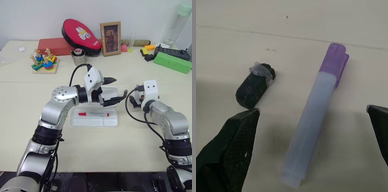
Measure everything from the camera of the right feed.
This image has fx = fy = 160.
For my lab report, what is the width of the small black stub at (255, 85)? 1.9 cm
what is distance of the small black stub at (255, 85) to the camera 12.8 cm
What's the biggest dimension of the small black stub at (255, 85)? 4.2 cm
